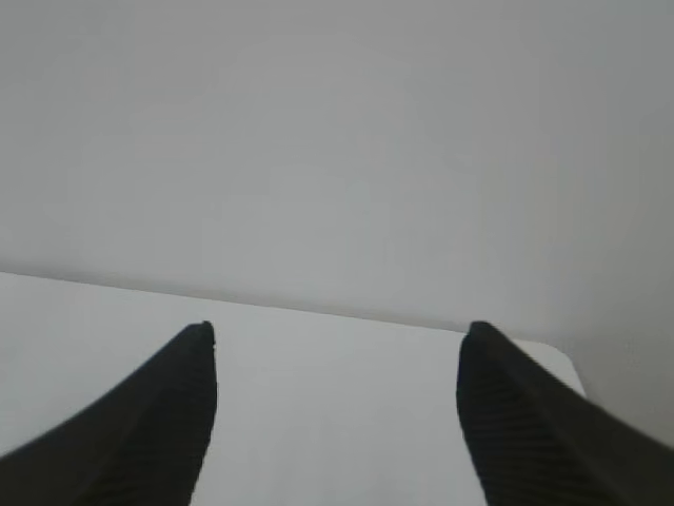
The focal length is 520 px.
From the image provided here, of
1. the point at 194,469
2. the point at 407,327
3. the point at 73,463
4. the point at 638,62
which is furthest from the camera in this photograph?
the point at 407,327

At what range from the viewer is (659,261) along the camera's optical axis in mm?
501

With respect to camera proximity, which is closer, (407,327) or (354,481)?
(354,481)

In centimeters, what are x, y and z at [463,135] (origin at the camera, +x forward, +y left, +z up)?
(45.6, -11.0, 8.7)

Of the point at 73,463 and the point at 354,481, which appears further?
the point at 354,481

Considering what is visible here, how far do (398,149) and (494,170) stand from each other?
0.09 metres

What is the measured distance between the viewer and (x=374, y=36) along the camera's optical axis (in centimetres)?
41.8

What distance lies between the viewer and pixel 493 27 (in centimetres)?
40.4

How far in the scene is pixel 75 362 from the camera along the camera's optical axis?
0.49m

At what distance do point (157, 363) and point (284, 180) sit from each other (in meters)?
0.42

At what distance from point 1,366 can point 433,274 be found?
1.385ft

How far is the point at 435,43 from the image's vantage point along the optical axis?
0.42m

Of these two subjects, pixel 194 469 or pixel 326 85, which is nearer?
pixel 194 469

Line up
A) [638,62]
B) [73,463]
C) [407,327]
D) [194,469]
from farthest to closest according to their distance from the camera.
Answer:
[407,327] > [638,62] > [194,469] > [73,463]

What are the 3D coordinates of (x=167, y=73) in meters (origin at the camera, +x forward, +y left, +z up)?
(0.458, 0.151, 0.142)

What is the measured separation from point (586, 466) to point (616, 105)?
1.401ft

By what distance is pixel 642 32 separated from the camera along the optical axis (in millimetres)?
391

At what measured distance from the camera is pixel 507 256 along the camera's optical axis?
521mm

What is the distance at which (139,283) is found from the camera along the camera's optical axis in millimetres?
608

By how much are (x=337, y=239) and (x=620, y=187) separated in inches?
10.53

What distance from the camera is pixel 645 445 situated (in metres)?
0.07

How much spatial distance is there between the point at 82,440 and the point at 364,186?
0.43m

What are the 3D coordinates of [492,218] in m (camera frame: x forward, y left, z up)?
(0.500, -0.148, 0.015)
